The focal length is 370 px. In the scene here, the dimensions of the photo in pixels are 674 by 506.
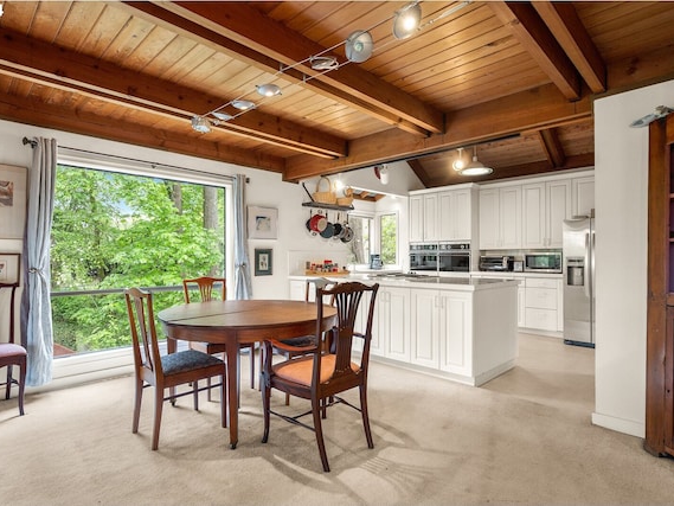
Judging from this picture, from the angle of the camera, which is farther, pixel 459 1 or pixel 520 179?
pixel 520 179

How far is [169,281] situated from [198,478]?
14.0 feet

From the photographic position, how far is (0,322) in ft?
9.96

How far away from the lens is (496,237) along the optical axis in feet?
20.2

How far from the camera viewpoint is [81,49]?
240cm

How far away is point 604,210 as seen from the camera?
257 centimetres

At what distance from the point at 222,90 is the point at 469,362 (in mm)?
3171

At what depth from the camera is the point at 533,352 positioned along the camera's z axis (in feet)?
15.2

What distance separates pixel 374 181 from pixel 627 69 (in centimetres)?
389

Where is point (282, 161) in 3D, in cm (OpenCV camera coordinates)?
(-75, -126, 513)

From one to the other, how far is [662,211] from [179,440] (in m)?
3.17

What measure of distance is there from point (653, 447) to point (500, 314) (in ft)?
5.42

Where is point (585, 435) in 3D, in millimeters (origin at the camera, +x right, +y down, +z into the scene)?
(1605, 1179, 2449)

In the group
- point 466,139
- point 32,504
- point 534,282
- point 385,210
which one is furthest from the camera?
point 385,210

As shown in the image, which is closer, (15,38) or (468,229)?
(15,38)

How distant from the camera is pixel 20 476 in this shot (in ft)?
6.39

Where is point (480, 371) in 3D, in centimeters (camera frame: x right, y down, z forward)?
(131, 108, 345)

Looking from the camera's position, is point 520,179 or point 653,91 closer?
point 653,91

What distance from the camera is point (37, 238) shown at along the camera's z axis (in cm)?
311

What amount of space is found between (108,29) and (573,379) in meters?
4.63

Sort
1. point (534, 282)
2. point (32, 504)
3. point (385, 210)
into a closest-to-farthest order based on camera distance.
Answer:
point (32, 504) → point (534, 282) → point (385, 210)

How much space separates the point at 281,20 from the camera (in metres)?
2.06

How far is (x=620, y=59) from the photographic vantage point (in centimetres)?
252
